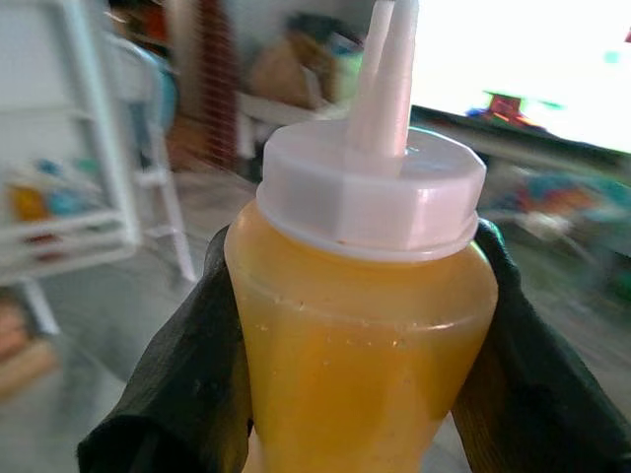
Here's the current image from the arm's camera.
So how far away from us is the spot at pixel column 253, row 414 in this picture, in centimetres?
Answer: Depth: 6.9 cm.
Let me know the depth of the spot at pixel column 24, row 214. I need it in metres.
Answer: Around 0.851 m.
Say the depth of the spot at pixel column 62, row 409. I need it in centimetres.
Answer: Somewhere near 89.1 cm.
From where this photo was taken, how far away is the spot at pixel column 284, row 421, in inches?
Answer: It's roughly 2.6 in from the lens.
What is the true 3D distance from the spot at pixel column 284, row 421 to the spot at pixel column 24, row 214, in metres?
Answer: Straight line: 1.000 m.
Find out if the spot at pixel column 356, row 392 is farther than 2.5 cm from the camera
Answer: Yes
